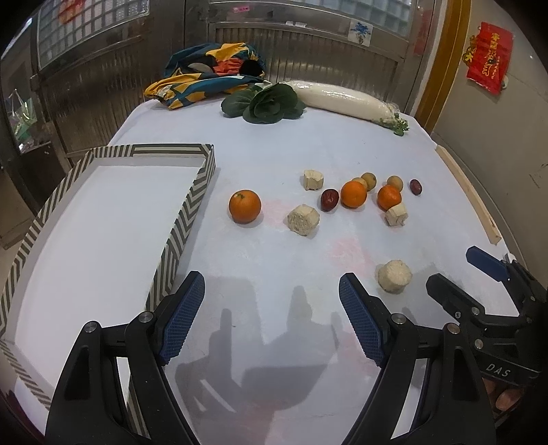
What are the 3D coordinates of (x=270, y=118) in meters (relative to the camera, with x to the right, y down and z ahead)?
(-0.002, -0.198, 0.365)

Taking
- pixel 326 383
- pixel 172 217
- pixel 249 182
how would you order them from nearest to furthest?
pixel 326 383 → pixel 172 217 → pixel 249 182

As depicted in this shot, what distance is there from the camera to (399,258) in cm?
20.5

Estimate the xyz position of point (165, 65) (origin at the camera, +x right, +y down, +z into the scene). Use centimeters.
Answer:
(-34.0, -50.9, 47.3)

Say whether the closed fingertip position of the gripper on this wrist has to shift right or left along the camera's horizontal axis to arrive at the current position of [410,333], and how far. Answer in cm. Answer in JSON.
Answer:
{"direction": "right", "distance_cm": 5.4}

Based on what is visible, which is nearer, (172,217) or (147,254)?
(147,254)

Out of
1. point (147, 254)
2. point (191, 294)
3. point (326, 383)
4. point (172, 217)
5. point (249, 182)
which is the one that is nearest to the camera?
point (191, 294)

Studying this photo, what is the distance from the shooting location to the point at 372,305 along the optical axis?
0.08 meters

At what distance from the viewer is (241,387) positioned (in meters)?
0.12

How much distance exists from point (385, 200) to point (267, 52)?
570mm

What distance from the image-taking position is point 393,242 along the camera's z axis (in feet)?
0.72

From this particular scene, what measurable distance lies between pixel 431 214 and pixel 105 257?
1.424 feet

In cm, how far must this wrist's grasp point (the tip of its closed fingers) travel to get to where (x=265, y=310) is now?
4.7

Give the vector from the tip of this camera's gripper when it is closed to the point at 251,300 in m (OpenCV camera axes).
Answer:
(-0.016, 0.029, 0.035)

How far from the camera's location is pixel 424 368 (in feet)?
0.41

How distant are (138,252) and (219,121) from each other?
292mm

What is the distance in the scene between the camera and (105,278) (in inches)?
6.07

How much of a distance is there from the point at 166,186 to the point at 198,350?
192mm

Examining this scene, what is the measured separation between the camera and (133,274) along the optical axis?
163 mm

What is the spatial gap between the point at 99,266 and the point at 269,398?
198 mm

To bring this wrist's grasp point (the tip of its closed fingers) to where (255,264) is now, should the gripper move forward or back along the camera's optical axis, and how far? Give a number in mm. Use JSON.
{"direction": "forward", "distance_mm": 57}

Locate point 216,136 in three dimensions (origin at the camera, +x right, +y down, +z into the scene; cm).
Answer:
(-9.0, -14.5, 32.2)

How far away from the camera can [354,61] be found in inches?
19.38

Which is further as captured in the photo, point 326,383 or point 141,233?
point 141,233

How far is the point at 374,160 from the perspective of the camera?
0.33 m

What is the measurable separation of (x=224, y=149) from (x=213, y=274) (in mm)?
197

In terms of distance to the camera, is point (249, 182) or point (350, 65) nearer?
point (249, 182)
